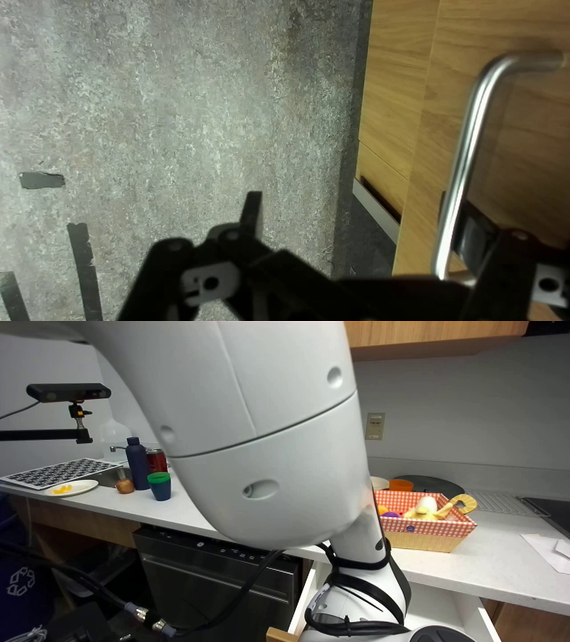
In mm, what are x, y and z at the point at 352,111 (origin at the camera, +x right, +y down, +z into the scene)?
(195, -143, 947)

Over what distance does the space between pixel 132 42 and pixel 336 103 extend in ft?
1.757

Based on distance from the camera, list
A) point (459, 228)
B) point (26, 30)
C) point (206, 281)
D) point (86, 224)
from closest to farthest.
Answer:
point (206, 281) → point (459, 228) → point (26, 30) → point (86, 224)

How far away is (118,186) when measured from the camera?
0.880 m

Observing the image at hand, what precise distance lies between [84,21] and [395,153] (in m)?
0.742

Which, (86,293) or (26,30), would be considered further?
(86,293)

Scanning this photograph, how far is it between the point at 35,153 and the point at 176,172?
1.092 feet

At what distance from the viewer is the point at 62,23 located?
0.715m

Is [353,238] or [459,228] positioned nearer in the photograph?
[459,228]

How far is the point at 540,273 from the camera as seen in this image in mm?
112

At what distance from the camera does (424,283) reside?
9.4cm

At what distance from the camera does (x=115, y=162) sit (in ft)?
2.799

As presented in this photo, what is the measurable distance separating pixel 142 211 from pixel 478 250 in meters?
0.933

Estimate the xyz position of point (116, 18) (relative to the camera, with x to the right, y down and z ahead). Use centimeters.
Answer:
(-37.7, -31.8, 72.8)

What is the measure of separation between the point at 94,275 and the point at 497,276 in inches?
44.27

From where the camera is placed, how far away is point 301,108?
0.901 meters

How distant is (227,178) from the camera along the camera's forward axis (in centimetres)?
93.7

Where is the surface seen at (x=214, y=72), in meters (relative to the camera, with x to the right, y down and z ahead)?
(-0.180, -0.221, 0.816)

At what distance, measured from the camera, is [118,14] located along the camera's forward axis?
72.6cm

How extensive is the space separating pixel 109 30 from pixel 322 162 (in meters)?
0.641

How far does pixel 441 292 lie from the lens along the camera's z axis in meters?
0.090

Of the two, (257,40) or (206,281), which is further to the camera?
(257,40)

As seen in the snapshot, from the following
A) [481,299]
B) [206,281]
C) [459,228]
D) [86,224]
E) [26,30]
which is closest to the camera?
[481,299]
